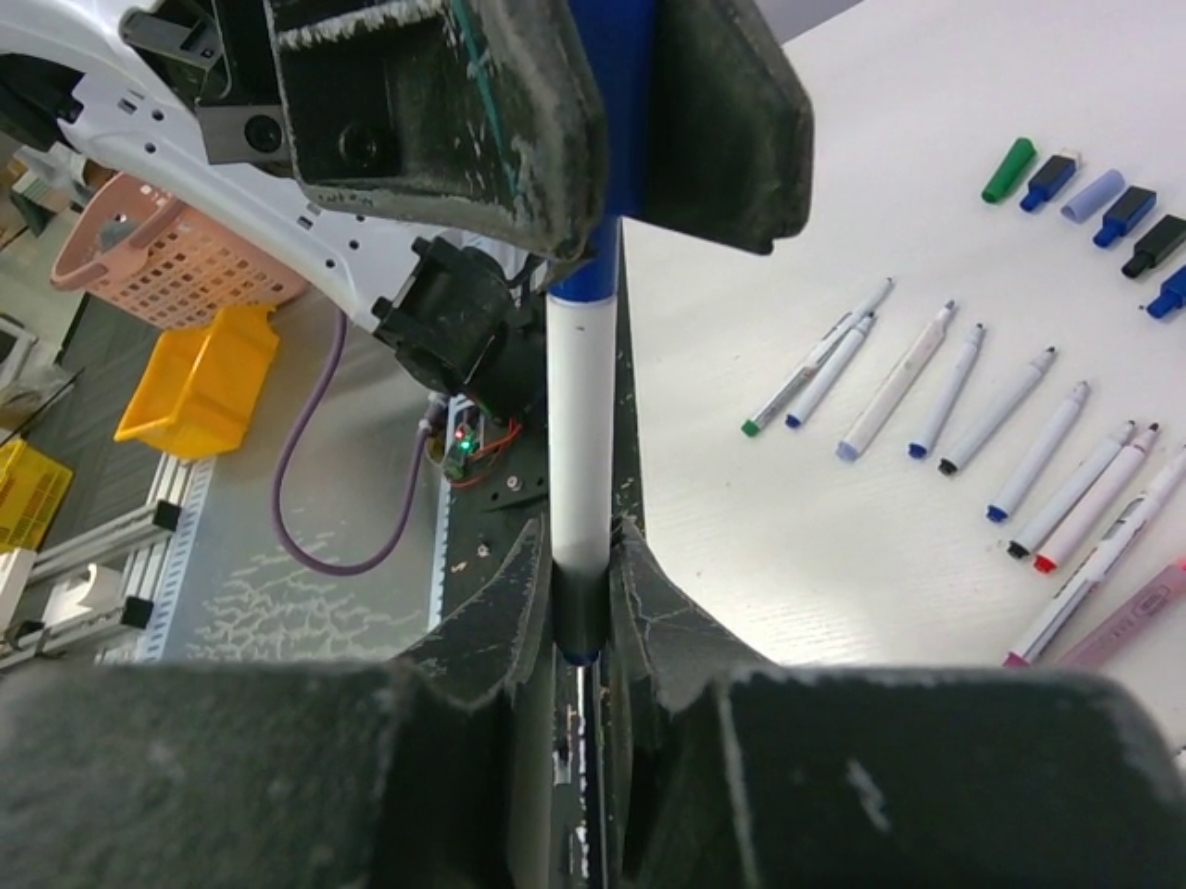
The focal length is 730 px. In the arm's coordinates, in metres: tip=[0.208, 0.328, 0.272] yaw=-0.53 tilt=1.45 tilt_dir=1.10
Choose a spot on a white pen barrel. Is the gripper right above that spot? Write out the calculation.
White pen barrel: at (579, 408)
Spot straight below the gripper: (859, 727)
Gap right in the picture ≈ 0.025 m, ignoring height (the point only appears left of the landing spot because of the viewpoint)
Gap up in the picture ≈ -0.006 m, ignoring height (the point only appears above the landing spot because of the viewpoint)
Picture right, in the arm's axes = (cos(yaw), sin(yaw)) = (cos(-0.53), sin(-0.53)) = (0.863, -0.506)
Picture up, in the arm's axes = (-sin(yaw), cos(yaw)) = (0.506, 0.863)
Move = gap right × picture right + gap up × picture up = 0.025 × (0.863, -0.506) + (-0.006) × (0.506, 0.863) = (0.019, -0.018) m
Target = tip + move = (0.208, 0.328) + (0.019, -0.018) = (0.227, 0.310) m
Length of the move = √(0.019² + (-0.018)²) = 0.026 m
Lined up (within 0.02 m)? 0.026 ≥ 0.02, so no
